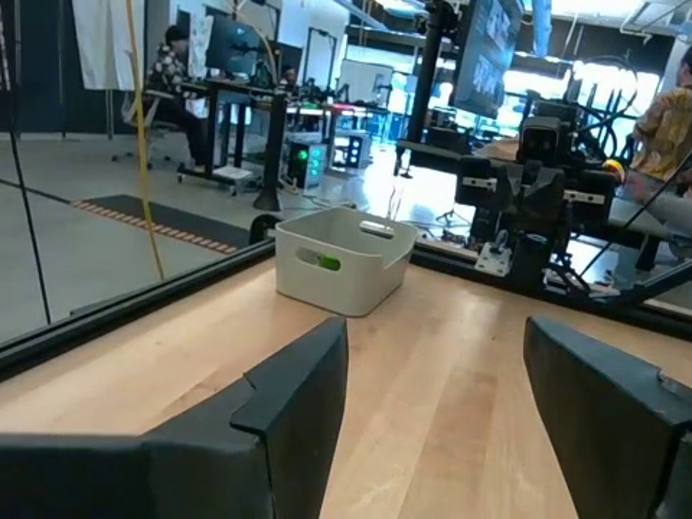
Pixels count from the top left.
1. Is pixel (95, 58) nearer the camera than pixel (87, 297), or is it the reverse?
pixel (87, 297)
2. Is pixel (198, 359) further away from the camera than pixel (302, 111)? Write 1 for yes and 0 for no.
0
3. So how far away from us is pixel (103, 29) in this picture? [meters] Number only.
5.15
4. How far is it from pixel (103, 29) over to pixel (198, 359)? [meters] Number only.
5.84
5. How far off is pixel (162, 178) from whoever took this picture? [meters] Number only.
4.88
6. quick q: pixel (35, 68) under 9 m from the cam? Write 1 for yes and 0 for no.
1
